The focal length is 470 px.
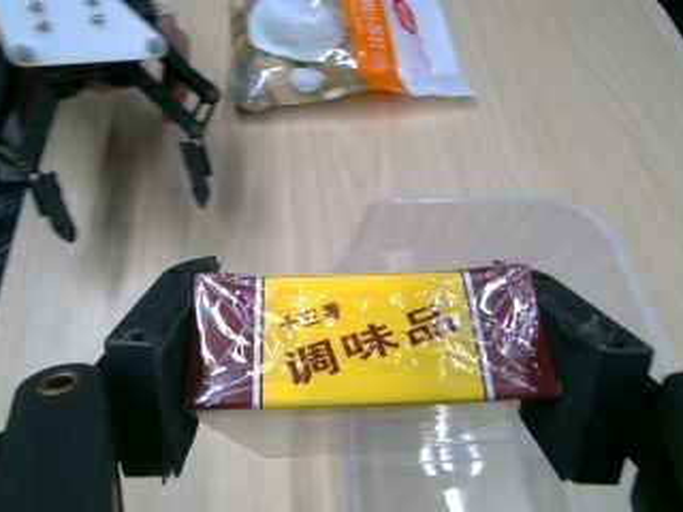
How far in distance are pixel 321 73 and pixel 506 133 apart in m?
0.169

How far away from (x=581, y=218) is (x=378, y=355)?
8.69 inches

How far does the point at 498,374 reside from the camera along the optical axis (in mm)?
75

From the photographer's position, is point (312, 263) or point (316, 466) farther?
point (312, 263)

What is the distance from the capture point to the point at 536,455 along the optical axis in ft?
0.924

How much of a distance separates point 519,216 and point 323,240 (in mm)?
132

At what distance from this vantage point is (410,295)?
7.9 cm

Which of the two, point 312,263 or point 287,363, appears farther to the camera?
point 312,263

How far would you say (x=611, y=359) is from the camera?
0.228 feet

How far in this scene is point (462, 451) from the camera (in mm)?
276

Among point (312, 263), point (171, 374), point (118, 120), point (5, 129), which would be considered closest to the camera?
point (171, 374)

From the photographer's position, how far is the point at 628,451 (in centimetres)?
7.6

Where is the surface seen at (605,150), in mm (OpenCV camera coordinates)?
(229, -92, 420)

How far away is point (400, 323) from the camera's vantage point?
77 millimetres

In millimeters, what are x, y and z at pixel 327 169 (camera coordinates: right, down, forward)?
(-12, -68, 365)

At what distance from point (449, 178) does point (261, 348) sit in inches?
12.93

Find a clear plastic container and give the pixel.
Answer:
(538,233)

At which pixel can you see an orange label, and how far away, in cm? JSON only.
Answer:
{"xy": [376, 45], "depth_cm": 40.8}

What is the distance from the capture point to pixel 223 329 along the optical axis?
0.246 ft
